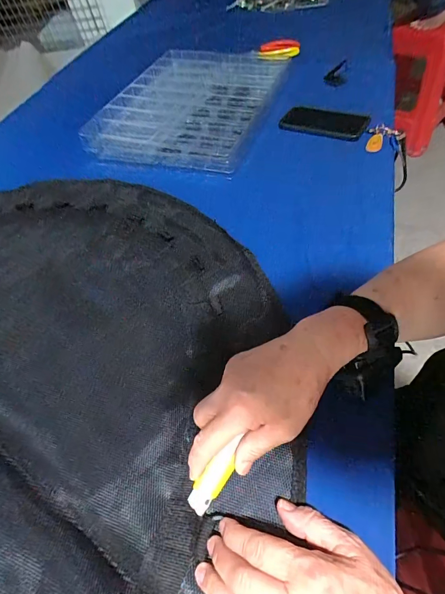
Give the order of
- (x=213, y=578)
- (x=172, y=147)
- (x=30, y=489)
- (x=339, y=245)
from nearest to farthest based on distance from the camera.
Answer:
(x=213, y=578), (x=30, y=489), (x=172, y=147), (x=339, y=245)

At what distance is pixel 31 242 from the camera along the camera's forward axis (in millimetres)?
601

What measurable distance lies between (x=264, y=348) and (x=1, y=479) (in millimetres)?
312

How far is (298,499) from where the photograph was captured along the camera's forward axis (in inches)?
11.86

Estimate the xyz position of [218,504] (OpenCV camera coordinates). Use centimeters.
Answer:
(-0.4, 19.4, 30.3)

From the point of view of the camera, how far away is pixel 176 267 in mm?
481

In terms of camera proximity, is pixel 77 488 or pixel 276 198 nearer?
pixel 77 488

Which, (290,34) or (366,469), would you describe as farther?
(290,34)

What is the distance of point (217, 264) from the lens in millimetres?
457

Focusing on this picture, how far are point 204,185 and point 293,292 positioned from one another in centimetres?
35.6

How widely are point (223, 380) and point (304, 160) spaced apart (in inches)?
19.42

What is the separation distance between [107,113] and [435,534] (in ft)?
2.798

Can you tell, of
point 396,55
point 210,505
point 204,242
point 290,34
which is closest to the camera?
point 210,505

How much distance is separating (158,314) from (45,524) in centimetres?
25.1

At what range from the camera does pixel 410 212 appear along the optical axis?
164.4cm

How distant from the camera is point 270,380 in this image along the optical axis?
276 mm

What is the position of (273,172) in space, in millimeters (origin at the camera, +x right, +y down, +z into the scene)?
(99, -240, 629)

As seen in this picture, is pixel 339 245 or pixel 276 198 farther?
pixel 339 245

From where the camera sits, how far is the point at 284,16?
122.1 centimetres

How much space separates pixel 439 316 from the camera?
0.319 m

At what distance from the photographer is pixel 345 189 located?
25.74 inches

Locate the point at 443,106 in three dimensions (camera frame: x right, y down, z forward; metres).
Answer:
(1.256, -1.083, 1.848)

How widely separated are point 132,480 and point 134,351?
14.8cm
